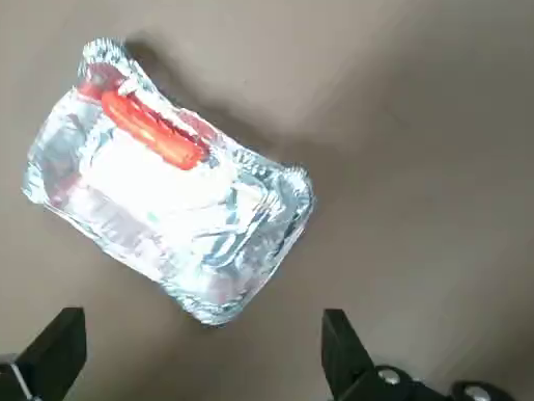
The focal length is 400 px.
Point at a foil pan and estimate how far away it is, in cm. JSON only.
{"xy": [252, 232], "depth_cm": 35.0}
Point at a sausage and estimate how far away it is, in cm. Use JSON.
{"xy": [153, 129], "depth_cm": 33.7}
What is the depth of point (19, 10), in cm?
35.9
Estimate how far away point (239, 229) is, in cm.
35.2
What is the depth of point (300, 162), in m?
0.355
